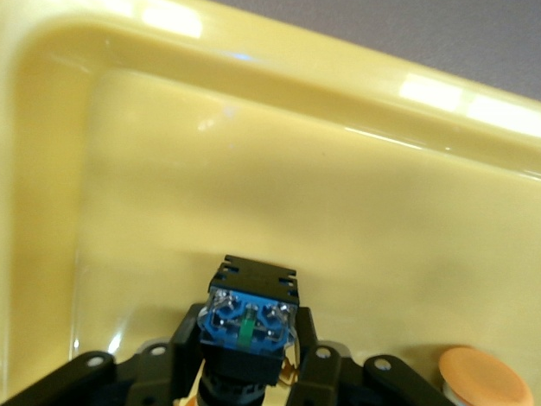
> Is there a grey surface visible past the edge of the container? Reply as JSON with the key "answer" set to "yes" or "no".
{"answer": "yes"}
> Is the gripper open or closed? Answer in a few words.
It looks closed on something.
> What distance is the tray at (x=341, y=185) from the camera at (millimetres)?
145
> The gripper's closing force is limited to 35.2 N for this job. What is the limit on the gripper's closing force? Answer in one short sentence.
The closing force is limited to 35.2 N.
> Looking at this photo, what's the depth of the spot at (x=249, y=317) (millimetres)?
130
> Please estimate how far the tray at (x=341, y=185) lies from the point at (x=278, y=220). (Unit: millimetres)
31
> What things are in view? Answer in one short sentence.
A yellow tray, a black gripper, a black and blue part with a green piece in it, and a round object with an orange top are in view.
